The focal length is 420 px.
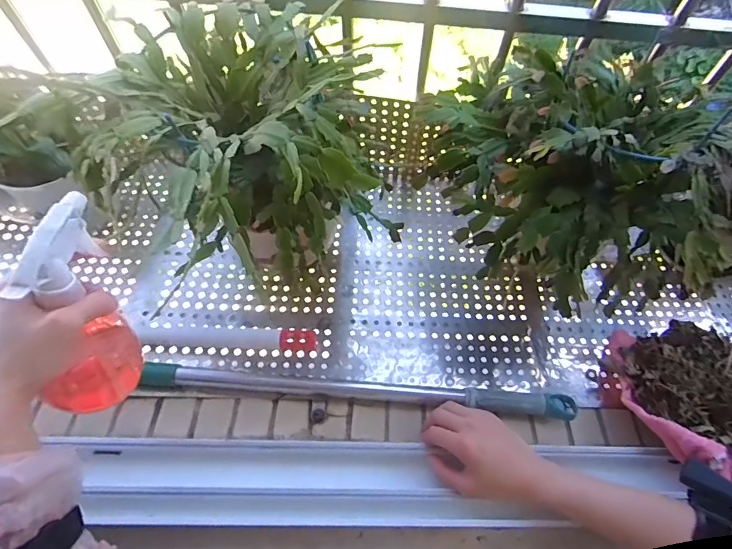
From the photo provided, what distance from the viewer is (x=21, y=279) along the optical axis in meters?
0.33

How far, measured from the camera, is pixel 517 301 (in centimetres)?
66.7

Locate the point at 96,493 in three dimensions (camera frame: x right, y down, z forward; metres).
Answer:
(-0.290, 0.238, 0.483)

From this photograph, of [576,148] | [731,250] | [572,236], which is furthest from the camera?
[731,250]

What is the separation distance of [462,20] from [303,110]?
0.30m

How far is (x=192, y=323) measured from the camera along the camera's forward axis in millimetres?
642

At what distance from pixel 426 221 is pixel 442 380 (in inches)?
11.43

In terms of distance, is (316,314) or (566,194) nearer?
(566,194)

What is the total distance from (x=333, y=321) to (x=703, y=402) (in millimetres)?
513

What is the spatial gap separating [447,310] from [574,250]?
23.3 centimetres

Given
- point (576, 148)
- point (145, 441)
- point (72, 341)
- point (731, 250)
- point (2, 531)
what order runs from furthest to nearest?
point (731, 250), point (145, 441), point (576, 148), point (72, 341), point (2, 531)

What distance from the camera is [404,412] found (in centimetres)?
56.6

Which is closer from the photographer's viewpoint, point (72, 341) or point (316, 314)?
point (72, 341)

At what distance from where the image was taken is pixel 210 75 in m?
0.50

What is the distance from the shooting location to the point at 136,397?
1.932 ft

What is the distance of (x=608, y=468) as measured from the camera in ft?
1.61

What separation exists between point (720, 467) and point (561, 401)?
0.18 meters

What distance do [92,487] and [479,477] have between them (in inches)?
16.80

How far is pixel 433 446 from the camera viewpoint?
49.9cm

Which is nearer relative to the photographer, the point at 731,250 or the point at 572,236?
the point at 572,236

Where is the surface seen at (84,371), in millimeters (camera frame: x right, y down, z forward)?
(-242, 85, 386)

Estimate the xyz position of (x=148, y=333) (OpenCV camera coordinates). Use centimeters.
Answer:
(-30.5, 8.4, 62.4)

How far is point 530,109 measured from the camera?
439mm
